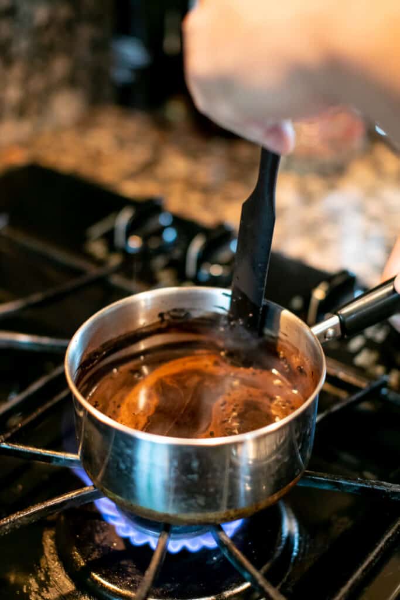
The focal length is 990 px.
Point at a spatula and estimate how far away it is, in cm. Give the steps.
Position in the image: (255, 249)
Endpoints: (245, 326), (266, 150)
Span in pixels = √((266 - 245)² + (326 - 150)²) = 177 px
Real span ≈ 11.4 cm
Depth = focal length · real span / span in pixels = 990 · 11.4 / 177 = 63.8 cm
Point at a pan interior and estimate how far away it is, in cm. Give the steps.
Position in the image: (201, 375)
Endpoints: (77, 384), (320, 370)
Span in pixels = √((320 - 77)² + (384 - 370)²) = 243 px
Real span ≈ 16.5 cm
Depth = focal length · real span / span in pixels = 990 · 16.5 / 243 = 67.2 cm
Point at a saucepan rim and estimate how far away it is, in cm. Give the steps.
Position in the image: (170, 439)
Endpoints: (66, 359), (314, 399)
Span in pixels = √((314 - 66)² + (399 - 359)²) = 251 px
Real span ≈ 14.1 cm
Depth = focal length · real span / span in pixels = 990 · 14.1 / 251 = 55.6 cm
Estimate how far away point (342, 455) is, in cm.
72.0
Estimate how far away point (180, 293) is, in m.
0.690
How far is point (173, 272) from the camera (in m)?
0.874
